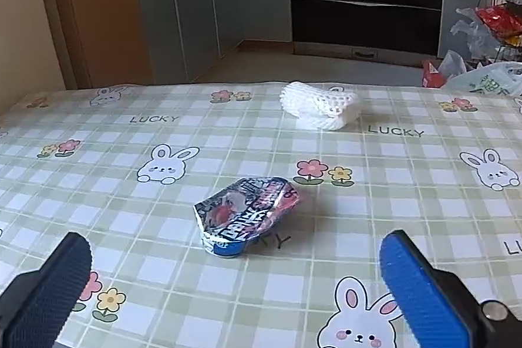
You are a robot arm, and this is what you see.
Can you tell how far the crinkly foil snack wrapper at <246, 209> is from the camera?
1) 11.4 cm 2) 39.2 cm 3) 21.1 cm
2) 39.2 cm

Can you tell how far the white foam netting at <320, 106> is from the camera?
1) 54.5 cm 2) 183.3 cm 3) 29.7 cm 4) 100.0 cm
1) 54.5 cm

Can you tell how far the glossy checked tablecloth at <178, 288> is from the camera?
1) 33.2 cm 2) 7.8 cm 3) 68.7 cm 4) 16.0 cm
1) 33.2 cm

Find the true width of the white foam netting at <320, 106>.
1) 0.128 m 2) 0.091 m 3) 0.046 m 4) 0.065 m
4) 0.065 m

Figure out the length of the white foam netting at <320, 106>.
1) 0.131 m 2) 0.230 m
1) 0.131 m

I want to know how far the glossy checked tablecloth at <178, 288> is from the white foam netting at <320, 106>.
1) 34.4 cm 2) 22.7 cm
1) 34.4 cm

